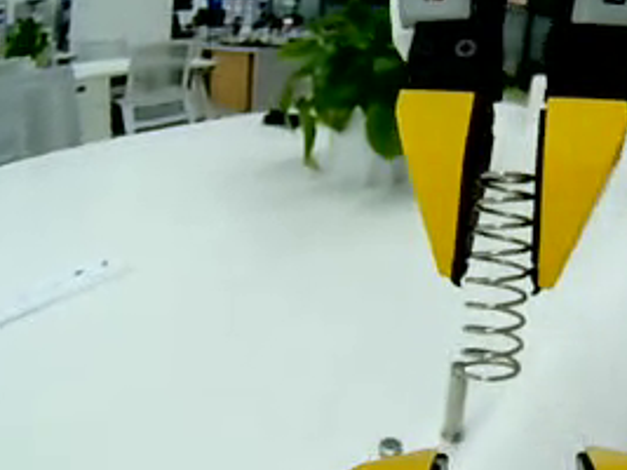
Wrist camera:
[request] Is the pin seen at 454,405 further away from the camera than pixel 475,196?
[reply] Yep
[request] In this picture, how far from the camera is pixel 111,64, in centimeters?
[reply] Around 296.4 centimeters
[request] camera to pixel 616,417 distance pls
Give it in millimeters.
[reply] Around 288 millimeters
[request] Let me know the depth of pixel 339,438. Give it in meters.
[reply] Around 0.303 meters
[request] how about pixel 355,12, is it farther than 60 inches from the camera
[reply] Nope
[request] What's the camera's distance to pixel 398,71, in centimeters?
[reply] Around 63.0 centimeters
